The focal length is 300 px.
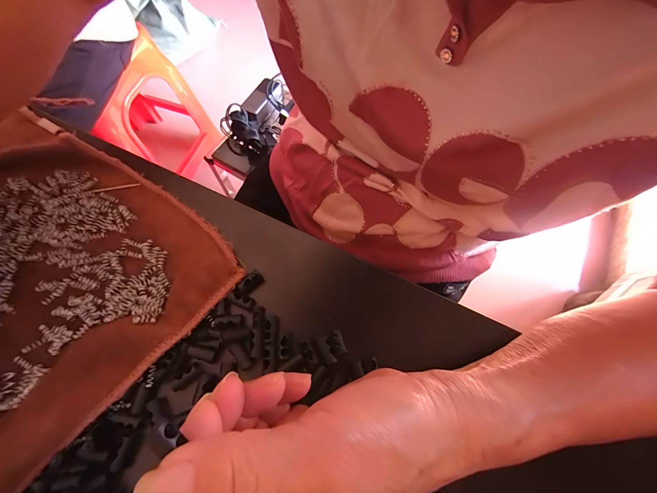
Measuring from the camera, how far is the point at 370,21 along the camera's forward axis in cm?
19.6

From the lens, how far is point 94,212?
22.9 cm

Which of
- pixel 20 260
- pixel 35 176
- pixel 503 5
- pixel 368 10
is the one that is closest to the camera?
pixel 503 5

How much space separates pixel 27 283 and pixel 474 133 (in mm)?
332

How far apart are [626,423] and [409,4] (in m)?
0.26

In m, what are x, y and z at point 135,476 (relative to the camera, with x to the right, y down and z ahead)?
(-0.116, 0.138, 0.177)

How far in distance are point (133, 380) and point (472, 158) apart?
278mm

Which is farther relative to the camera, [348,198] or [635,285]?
[635,285]

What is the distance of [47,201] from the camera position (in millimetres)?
227

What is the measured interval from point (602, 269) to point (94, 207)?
4.770 feet

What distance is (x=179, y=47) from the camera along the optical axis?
1237 mm

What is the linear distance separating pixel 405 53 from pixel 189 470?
0.842 ft

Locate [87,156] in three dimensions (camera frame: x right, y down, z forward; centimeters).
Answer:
(-19.7, -7.4, 24.1)

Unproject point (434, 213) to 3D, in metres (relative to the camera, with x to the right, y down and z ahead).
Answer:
(0.110, -0.035, 0.308)

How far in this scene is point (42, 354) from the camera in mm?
190

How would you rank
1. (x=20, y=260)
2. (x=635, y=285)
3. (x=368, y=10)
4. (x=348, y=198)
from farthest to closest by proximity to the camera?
(x=635, y=285) > (x=348, y=198) > (x=20, y=260) > (x=368, y=10)

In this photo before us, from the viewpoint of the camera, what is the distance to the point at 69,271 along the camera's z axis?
212mm

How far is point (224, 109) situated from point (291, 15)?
150.6 centimetres

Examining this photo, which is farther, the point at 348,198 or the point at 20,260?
the point at 348,198

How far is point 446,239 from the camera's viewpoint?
333 mm

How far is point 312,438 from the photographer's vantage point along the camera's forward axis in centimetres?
9.6

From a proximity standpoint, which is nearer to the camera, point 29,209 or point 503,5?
point 503,5

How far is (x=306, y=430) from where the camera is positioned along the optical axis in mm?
98
